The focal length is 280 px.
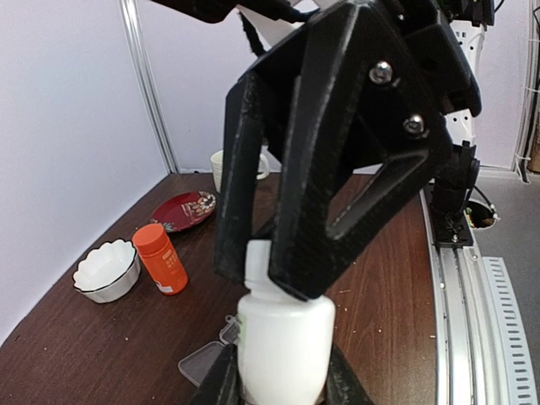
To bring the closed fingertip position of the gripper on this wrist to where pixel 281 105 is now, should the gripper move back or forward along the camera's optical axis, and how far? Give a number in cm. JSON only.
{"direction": "forward", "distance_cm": 2.0}

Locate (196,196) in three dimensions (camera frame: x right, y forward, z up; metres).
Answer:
(-0.193, 0.653, 0.035)

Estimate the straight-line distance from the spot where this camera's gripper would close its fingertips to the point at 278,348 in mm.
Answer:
33

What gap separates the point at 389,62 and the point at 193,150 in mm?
846

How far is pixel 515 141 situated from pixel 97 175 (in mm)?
1053

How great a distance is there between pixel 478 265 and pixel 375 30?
42.7cm

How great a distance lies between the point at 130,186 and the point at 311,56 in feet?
2.581

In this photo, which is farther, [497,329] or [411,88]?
[497,329]

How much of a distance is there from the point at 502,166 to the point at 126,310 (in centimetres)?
88.2

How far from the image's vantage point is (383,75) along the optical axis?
71 mm

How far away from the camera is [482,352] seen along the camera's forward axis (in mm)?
250

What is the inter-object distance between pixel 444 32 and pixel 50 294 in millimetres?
693

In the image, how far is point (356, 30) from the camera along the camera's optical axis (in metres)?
0.062

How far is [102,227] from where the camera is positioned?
64.0 centimetres

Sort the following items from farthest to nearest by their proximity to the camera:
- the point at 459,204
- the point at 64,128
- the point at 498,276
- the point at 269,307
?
1. the point at 64,128
2. the point at 459,204
3. the point at 498,276
4. the point at 269,307

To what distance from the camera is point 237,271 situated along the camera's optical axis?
0.089 metres

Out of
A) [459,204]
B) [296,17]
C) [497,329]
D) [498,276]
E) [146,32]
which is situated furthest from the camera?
[146,32]

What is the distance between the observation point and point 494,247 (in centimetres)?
37.6

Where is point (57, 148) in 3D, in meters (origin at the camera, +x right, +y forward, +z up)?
(-0.503, 0.505, 0.144)

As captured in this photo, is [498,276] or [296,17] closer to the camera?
[296,17]

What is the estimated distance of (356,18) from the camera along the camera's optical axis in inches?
2.42

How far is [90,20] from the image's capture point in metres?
0.517

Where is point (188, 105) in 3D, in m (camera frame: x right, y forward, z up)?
(-0.260, 0.764, 0.307)

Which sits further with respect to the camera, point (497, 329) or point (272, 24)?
point (497, 329)

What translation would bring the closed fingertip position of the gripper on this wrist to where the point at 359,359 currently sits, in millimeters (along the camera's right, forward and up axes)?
(94, 196, -119)

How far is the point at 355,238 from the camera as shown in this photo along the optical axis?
72 mm

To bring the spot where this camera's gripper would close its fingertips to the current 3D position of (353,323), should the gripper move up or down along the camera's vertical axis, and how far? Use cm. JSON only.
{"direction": "down", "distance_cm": 9.0}
